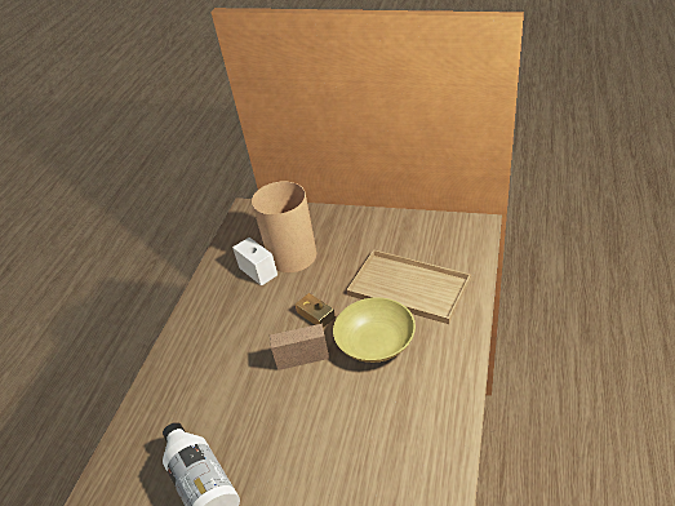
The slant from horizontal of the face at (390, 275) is 0°.
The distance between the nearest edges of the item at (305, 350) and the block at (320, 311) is 4.2 cm.
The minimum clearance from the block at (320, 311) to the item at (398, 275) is 5.4 cm.
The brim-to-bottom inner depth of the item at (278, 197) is 14.5 cm.
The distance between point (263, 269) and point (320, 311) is 15.9 cm.
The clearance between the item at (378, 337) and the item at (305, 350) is 1.5 cm.
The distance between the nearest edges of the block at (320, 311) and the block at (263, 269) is 10.5 cm.
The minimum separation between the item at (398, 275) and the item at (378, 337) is 2.1 cm.
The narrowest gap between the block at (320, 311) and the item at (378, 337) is 3.0 cm.
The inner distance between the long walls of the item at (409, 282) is 11.4 cm.
